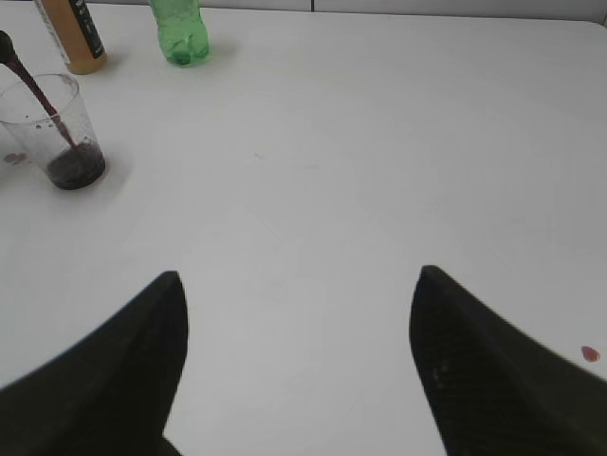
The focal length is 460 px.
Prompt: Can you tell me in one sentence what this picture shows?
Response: A mostly bare white tabletop is seen from above, with a clear cup of dark liquid and parts of two bottles toward the upper left and two dark gripper fingers at the bottom.

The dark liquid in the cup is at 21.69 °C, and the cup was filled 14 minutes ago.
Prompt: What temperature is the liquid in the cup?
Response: 21.69 °C

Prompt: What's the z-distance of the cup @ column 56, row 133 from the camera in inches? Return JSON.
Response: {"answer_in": 15.7}

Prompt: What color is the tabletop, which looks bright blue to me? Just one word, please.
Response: White

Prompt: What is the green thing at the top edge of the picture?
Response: It looks like the lower part of a green plastic bottle.

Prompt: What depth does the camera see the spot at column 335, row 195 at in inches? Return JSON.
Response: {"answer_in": 17.4}

